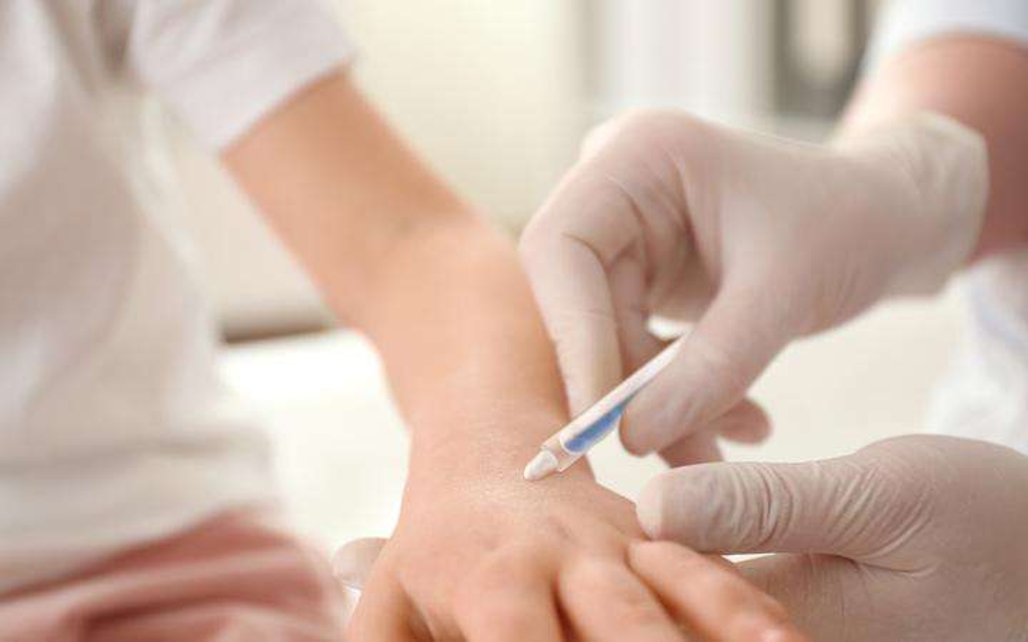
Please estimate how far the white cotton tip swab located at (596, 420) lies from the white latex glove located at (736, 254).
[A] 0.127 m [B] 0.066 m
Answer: A
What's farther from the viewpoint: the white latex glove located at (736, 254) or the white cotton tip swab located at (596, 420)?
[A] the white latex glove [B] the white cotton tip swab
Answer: A
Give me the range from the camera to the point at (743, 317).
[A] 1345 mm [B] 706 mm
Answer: B
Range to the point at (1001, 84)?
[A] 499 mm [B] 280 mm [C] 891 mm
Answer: C
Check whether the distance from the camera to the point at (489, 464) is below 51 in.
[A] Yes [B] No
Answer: A
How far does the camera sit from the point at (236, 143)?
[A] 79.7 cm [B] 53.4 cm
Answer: A
